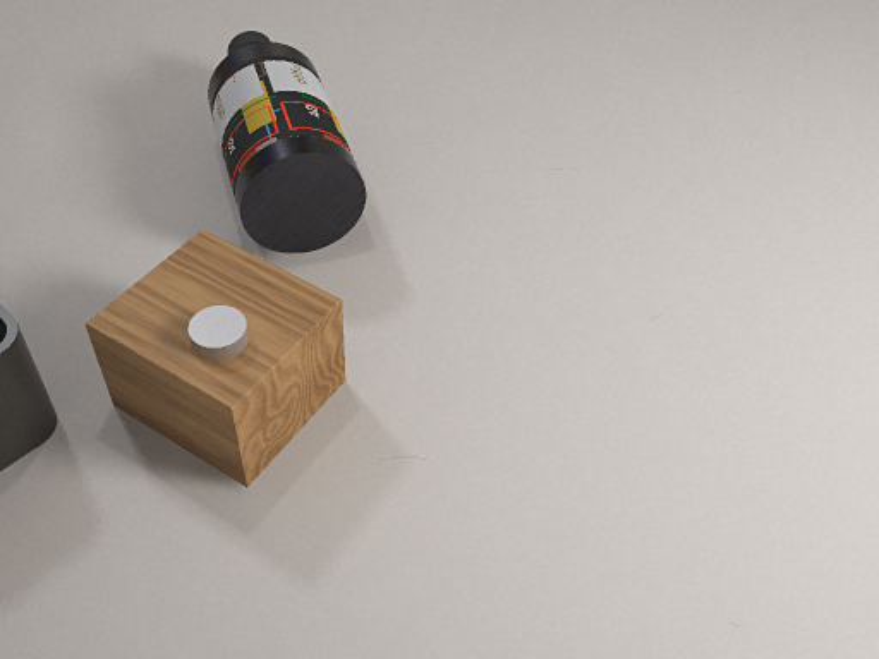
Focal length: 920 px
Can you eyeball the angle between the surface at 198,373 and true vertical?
Approximately 90°
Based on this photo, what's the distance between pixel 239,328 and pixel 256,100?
Approximately 0.170m
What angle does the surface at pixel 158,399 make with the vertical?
Approximately 0°
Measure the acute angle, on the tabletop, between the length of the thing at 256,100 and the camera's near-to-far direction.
Approximately 21°
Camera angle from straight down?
Approximately 42°
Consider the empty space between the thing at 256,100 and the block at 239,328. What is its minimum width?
Approximately 0.039m
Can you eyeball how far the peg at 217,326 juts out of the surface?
Approximately 0.009m
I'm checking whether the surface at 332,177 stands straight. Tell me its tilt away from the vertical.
Approximately 0°
